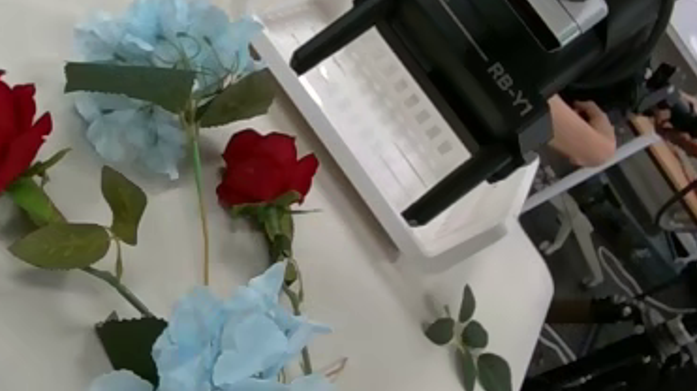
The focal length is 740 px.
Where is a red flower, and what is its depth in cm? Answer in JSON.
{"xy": [252, 168], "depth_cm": 60.5}
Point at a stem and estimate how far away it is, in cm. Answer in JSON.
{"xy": [192, 130], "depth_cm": 59.8}
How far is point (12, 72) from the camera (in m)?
0.53
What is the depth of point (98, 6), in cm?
64.2
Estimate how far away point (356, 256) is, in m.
0.74
